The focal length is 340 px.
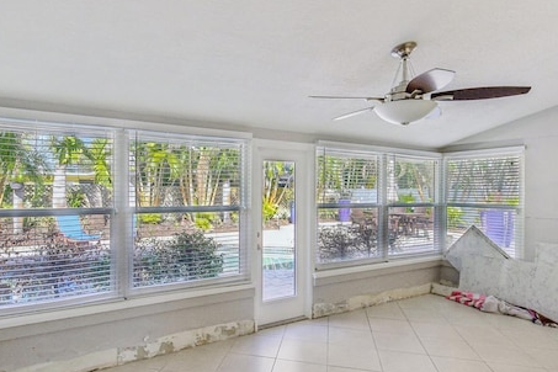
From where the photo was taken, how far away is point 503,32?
254cm

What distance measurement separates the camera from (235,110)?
10.4 feet

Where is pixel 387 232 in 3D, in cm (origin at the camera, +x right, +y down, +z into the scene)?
(145, 64, 484)

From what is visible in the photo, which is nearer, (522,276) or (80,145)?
(80,145)

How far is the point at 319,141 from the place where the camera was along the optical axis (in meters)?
4.12

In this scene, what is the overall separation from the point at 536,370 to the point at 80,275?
12.8ft

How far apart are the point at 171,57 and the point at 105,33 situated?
43cm

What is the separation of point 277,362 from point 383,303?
222cm

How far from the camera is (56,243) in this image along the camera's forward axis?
253cm

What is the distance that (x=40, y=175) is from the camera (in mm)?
2459

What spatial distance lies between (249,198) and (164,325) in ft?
4.88

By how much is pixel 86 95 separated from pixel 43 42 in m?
0.69

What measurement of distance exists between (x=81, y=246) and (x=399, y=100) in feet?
8.64

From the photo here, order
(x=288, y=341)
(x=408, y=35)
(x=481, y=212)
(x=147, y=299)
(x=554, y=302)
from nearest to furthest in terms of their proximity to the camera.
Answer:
1. (x=408, y=35)
2. (x=147, y=299)
3. (x=288, y=341)
4. (x=554, y=302)
5. (x=481, y=212)

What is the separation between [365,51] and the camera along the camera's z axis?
247cm

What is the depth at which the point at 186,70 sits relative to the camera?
7.82 ft

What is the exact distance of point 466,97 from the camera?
2.46 metres

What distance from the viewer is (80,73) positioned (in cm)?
222

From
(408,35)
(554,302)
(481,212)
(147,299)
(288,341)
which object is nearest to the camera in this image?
(408,35)

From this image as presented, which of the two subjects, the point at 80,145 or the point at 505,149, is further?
the point at 505,149

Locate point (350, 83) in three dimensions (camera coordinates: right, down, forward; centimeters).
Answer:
(57, -85, 292)

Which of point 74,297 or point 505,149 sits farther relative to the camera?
point 505,149

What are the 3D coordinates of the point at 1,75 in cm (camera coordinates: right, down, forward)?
(-184, -73, 209)
